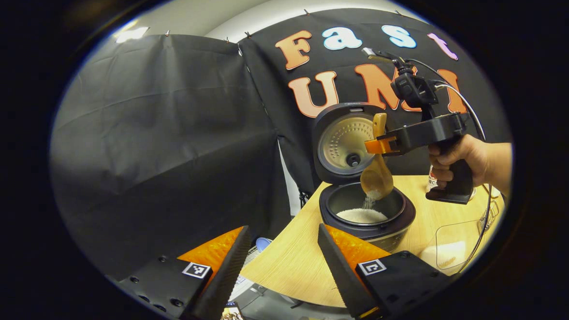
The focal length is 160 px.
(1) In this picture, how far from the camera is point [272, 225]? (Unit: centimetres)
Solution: Maybe 117.6 centimetres.
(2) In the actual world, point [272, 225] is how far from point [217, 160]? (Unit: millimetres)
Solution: Around 815 millimetres, point to point.
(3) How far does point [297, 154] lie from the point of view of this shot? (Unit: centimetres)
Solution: I'd say 111.6 centimetres.
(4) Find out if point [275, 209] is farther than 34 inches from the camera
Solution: yes
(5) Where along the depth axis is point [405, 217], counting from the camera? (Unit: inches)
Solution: It's about 8.6 inches away.
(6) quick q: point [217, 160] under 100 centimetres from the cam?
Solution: yes
